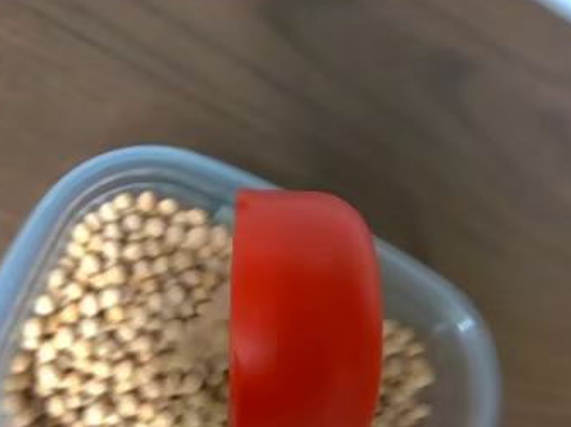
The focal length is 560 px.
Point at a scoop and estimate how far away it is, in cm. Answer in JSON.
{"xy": [303, 275], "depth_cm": 10.5}
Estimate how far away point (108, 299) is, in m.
0.17
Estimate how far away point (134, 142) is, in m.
0.24
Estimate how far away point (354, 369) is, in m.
0.10
